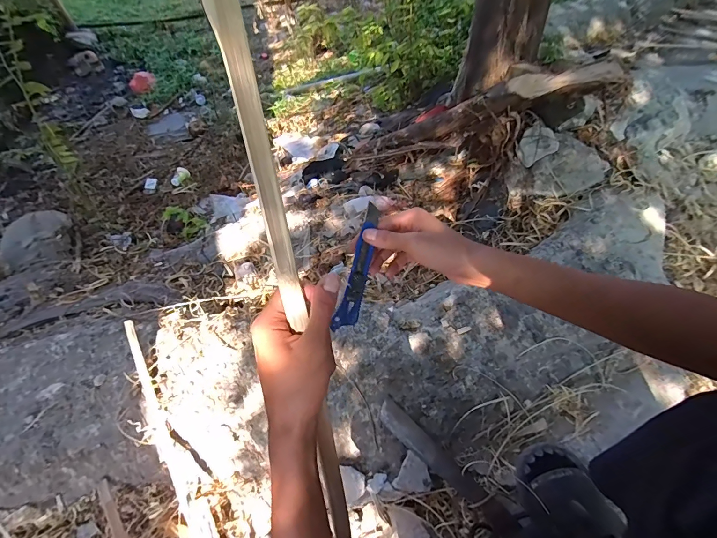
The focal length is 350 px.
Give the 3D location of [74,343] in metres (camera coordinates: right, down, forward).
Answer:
(-0.720, 0.189, 0.891)

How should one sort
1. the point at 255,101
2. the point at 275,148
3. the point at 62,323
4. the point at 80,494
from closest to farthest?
the point at 255,101 → the point at 80,494 → the point at 62,323 → the point at 275,148

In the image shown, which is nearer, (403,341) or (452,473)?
(452,473)

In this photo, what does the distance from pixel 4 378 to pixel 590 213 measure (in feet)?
4.983

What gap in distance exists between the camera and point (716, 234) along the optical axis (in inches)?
36.66

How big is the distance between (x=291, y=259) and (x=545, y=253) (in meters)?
0.799

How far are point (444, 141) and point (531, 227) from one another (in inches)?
16.39

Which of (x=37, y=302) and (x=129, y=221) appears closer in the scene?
(x=37, y=302)

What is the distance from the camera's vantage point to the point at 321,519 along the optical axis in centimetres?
29.2

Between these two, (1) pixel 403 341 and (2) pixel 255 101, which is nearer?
(2) pixel 255 101

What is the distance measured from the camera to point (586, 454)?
2.228 ft

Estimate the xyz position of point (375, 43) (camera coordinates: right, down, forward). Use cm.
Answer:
(9.0, -121.0, 188.6)

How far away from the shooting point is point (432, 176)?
1337 mm

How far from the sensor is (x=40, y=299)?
47.77 inches

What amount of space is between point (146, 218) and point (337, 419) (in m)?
1.535

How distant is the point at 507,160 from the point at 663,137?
47.2cm

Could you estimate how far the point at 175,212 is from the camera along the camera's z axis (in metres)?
1.562

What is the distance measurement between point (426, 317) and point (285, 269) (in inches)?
23.74

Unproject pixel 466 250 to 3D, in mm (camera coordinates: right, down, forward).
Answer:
(119, -20, 388)

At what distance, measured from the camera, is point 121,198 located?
1.842m

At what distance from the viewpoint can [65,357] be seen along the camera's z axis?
0.859 metres

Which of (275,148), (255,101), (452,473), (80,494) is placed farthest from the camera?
(275,148)

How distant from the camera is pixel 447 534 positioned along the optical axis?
2.153 ft
